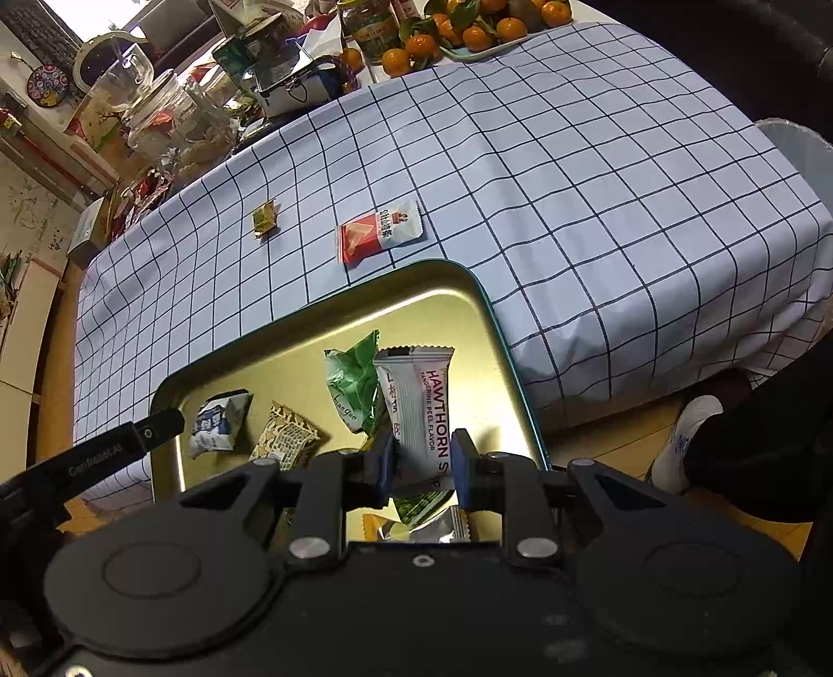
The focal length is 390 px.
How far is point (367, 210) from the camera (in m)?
0.351
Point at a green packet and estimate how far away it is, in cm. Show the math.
Pixel: (352, 383)
Edge pixels: (351, 347), (352, 433)
Apparent span = sqrt((352 - 351)^2 + (433 - 347)^2) = 86 px
Actual span: about 5.9 cm
Distance from the camera = focal length * actual span / apparent span = 390 * 5.9 / 86 = 26.8 cm
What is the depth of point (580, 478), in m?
0.079
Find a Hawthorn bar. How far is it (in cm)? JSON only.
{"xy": [420, 412], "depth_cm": 13.0}
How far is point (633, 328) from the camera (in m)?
0.242
